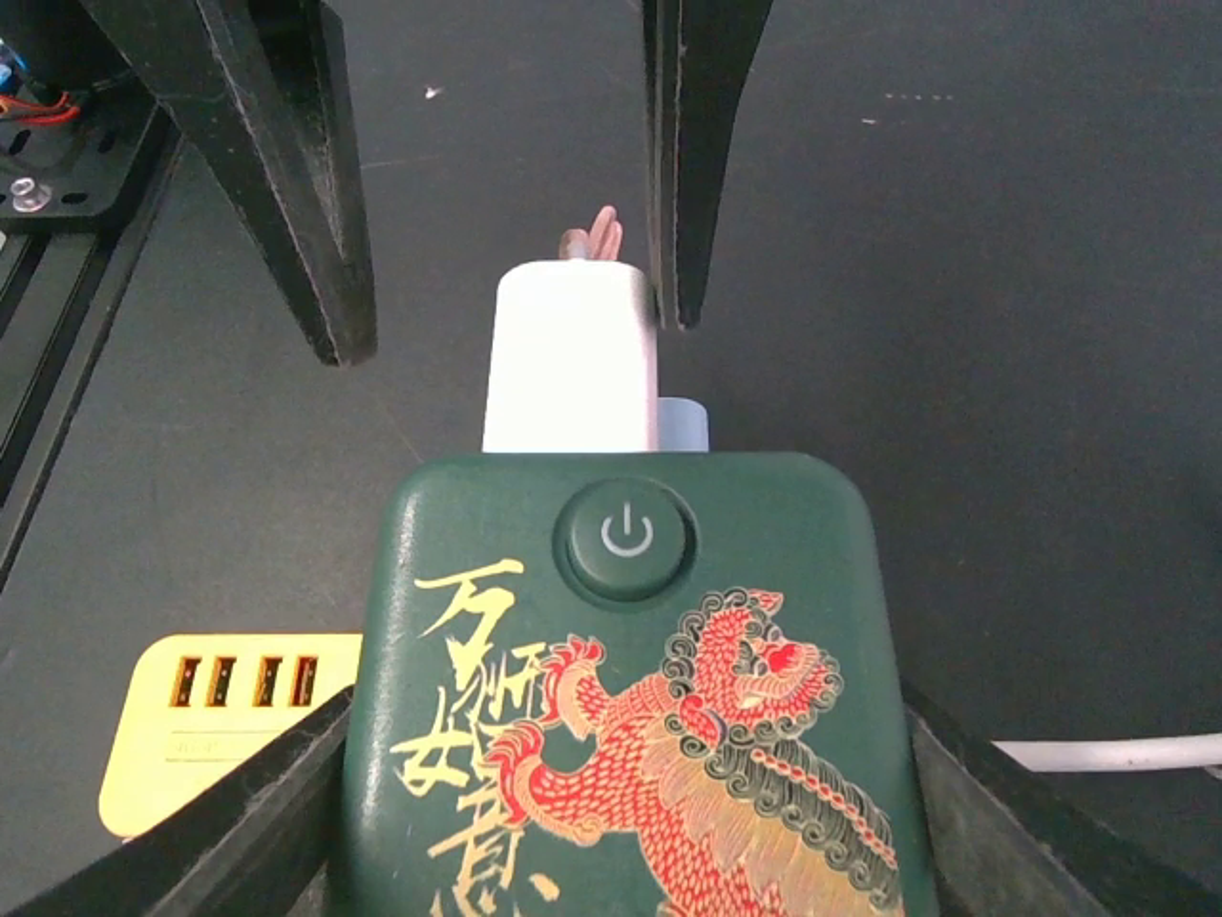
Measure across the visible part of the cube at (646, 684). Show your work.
True span ≈ 5.3 cm
Opposite edges: (358, 684), (898, 684)
Span in the image = 898 − 358 = 540 px
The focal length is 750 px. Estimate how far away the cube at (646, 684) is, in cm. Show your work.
Distance from the camera = focal length × true span / span in the image = 750 × 5.3 / 540 = 7.4 cm
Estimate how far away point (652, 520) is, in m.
0.078
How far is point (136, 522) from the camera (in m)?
0.249
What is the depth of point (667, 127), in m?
0.102
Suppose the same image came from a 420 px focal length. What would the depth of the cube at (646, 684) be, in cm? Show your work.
Distance from the camera = focal length × true span / span in the image = 420 × 5.3 / 540 = 4.1 cm
